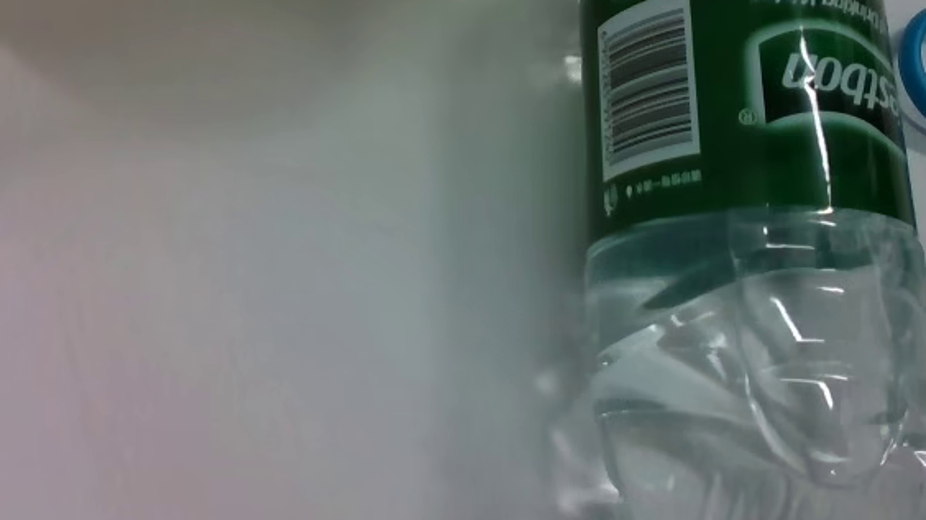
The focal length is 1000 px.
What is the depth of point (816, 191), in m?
0.155
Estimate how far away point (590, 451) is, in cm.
20.3
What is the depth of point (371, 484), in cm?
19.4
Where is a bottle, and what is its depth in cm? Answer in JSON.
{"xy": [764, 383], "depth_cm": 14.7}
